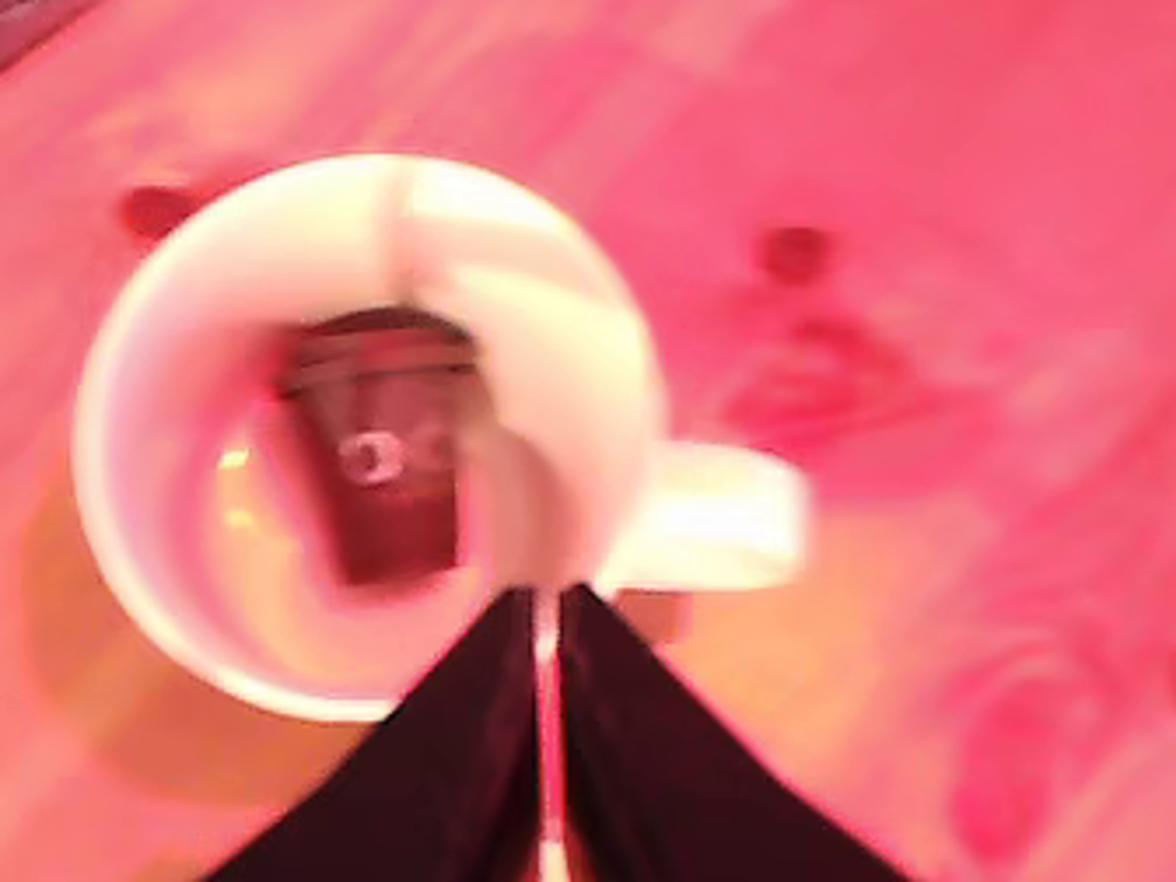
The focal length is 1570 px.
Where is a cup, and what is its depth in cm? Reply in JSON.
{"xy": [232, 551], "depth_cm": 28.7}
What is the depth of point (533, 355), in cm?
26.2
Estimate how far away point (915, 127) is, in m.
0.335
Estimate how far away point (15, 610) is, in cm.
28.8
